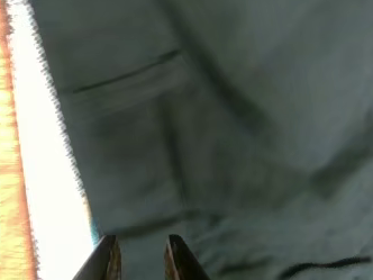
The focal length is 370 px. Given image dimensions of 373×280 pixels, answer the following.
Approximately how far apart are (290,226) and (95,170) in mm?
115

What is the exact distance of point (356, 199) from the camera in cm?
22.5

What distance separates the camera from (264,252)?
193 millimetres

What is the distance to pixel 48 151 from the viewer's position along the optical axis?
12.0 cm

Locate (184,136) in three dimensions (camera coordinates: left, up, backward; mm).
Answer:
(1, 1, -149)

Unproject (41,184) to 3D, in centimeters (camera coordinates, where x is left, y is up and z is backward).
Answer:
(5.0, -1.6, -12.3)

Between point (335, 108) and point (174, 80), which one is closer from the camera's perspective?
point (174, 80)

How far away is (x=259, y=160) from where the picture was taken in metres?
0.177

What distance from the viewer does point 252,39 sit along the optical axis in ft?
0.512

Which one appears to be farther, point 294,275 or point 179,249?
point 294,275

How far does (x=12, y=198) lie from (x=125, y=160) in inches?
1.66

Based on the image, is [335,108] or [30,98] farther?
[335,108]

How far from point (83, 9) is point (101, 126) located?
40 mm

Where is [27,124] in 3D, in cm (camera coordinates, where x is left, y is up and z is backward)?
(5.2, 0.5, -11.4)

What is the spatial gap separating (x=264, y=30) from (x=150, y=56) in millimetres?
56

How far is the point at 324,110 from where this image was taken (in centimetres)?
19.2

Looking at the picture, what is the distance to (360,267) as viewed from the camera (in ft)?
0.799

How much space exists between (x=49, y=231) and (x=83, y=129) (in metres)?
0.039

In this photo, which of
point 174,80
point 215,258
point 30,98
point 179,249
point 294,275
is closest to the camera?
point 179,249

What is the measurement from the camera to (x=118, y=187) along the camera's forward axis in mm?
139

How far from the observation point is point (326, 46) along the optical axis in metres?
0.181

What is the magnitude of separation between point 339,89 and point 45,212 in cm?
15.4

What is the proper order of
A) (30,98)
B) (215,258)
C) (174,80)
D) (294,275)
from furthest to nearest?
1. (294,275)
2. (215,258)
3. (174,80)
4. (30,98)
